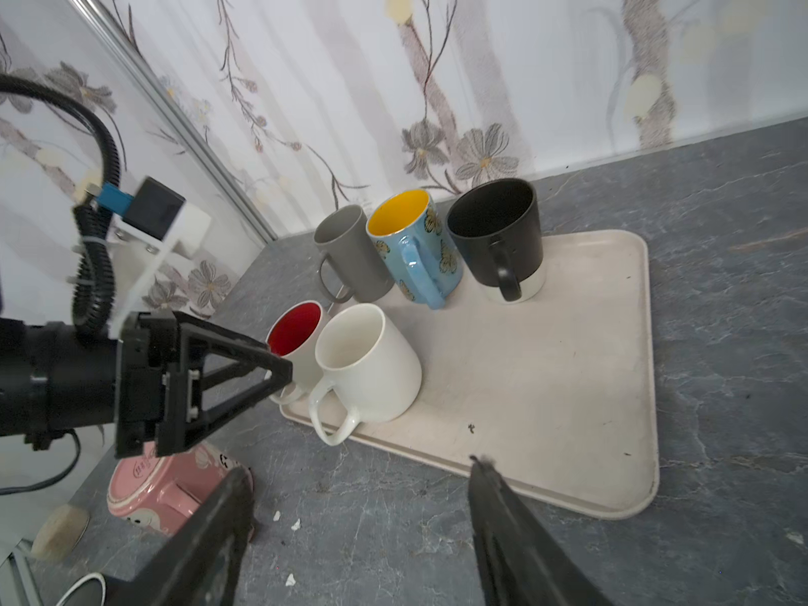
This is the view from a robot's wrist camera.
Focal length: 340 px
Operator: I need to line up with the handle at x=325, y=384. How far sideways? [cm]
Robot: 2.7 to the left
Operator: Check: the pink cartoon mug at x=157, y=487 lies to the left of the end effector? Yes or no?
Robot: Yes
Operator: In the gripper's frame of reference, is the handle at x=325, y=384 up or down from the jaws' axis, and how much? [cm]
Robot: 13.5 down
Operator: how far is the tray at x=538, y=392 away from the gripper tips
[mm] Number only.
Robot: 262
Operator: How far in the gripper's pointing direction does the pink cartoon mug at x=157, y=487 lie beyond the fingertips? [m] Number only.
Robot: 0.142
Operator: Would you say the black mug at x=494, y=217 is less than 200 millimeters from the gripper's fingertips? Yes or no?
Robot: No
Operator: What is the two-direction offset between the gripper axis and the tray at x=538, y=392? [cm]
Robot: 16.1 to the right, then 12.2 down
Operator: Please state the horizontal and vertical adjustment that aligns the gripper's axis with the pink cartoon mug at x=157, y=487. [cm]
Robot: 17.9 to the left, then 20.0 down
